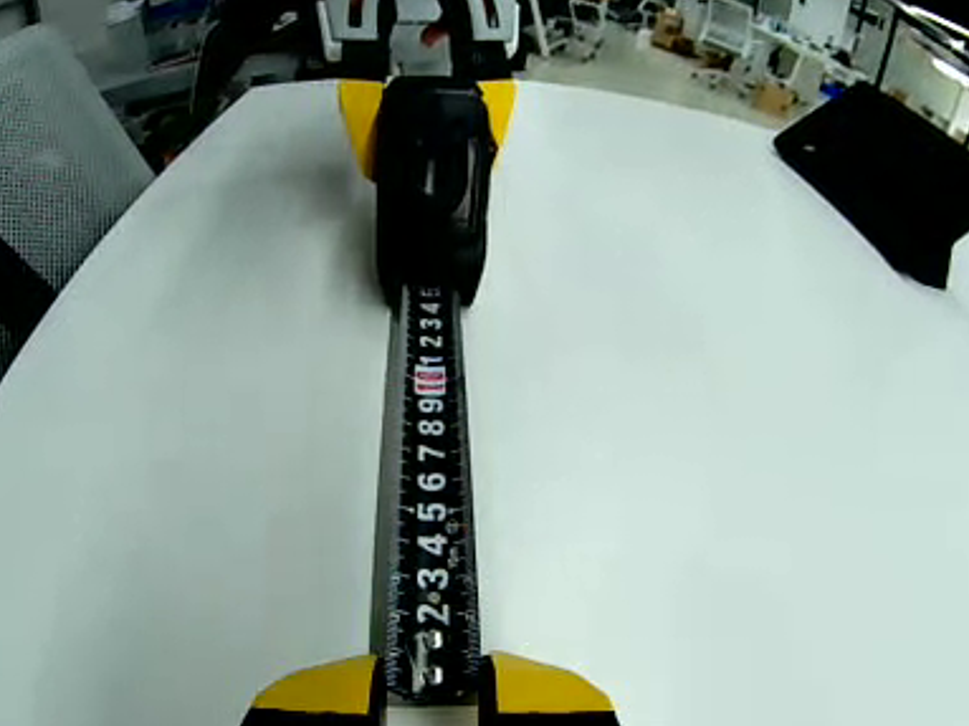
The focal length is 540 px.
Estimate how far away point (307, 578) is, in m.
0.14
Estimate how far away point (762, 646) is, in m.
0.13
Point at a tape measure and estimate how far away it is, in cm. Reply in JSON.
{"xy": [423, 514], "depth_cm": 14.6}
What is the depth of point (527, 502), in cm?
16.4
